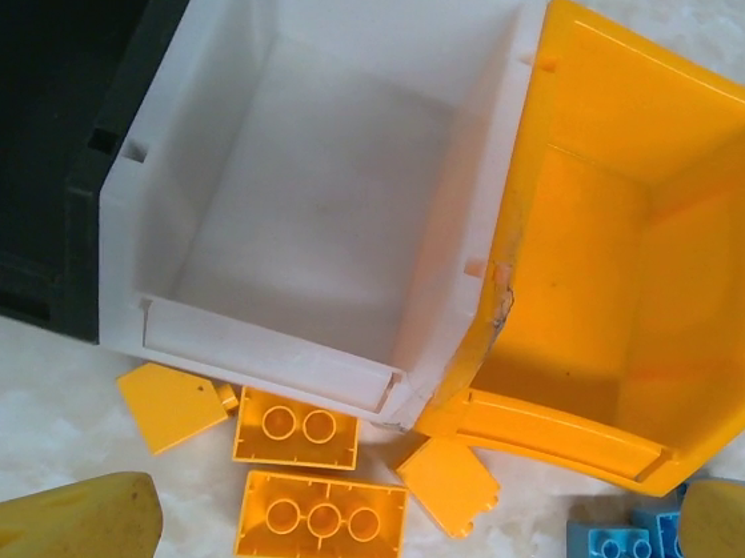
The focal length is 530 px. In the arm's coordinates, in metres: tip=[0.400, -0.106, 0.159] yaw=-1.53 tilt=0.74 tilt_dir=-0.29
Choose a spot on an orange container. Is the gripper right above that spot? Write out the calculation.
Orange container: pixel (628, 304)
Going straight down, the gripper lands at: (332, 468)
Offset right in the picture: about 0.156 m
Offset up in the picture: about 0.083 m
Picture right, in the arm's axes = (cos(yaw), sin(yaw)) = (cos(-1.53), sin(-1.53)) = (0.041, -0.999)
Picture up, in the arm's axes = (-sin(yaw), cos(yaw)) = (0.999, 0.041)
Move = offset right * picture right + offset up * picture up = 0.156 * (0.041, -0.999) + 0.083 * (0.999, 0.041) = (0.089, -0.152) m
New position = tip + move = (0.400, -0.106) + (0.089, -0.152) = (0.489, -0.258) m
Distance to move = sqrt(0.089^2 + (-0.152)^2) = 0.176 m
Lined up (within 0.02 m)? 0.176 >= 0.02, so no
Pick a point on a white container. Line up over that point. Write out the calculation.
White container: pixel (301, 191)
Going straight down, the gripper lands at: (332, 468)
Offset right in the picture: about -0.018 m
Offset up in the picture: about 0.125 m
Picture right, in the arm's axes = (cos(yaw), sin(yaw)) = (cos(-1.53), sin(-1.53)) = (0.041, -0.999)
Picture up, in the arm's axes = (-sin(yaw), cos(yaw)) = (0.999, 0.041)
Move = offset right * picture right + offset up * picture up = -0.018 * (0.041, -0.999) + 0.125 * (0.999, 0.041) = (0.124, 0.023) m
New position = tip + move = (0.400, -0.106) + (0.124, 0.023) = (0.524, -0.083) m
Distance to move = sqrt(0.124^2 + 0.023^2) = 0.126 m
Lined up to begin with (within 0.02 m)? 0.126 >= 0.02, so no
